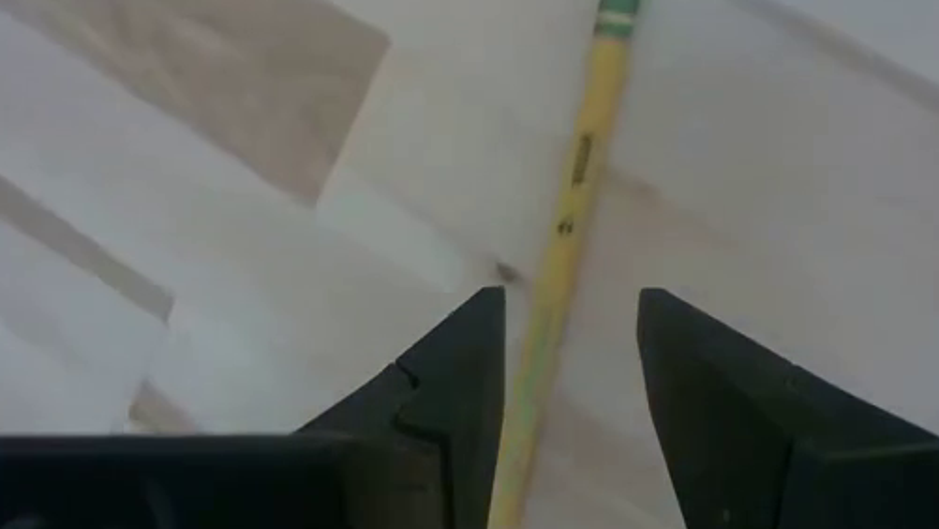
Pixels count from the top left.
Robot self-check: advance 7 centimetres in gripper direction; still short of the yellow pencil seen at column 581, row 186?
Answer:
Nope.
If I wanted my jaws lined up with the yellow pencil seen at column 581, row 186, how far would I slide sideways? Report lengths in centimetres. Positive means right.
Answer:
+0.4
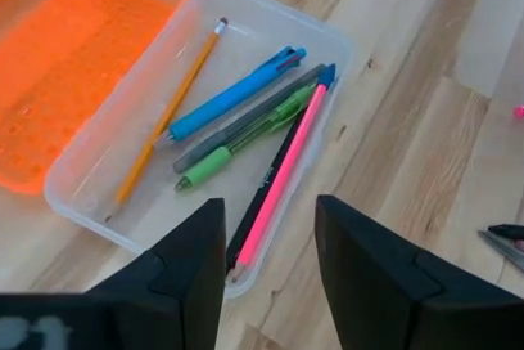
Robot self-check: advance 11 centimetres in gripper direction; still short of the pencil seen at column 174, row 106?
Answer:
Yep.
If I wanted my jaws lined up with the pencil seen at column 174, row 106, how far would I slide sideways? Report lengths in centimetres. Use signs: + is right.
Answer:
-5.7
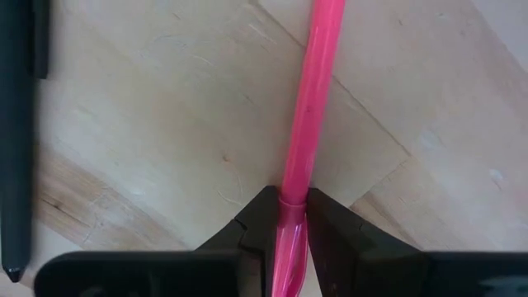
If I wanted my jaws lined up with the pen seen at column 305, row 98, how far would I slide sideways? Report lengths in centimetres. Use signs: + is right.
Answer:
+0.3
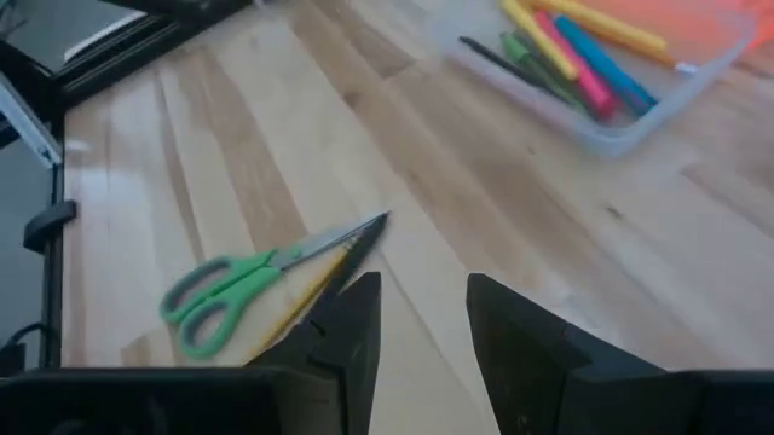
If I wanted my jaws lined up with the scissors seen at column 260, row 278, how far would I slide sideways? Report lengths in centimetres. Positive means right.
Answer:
-10.8
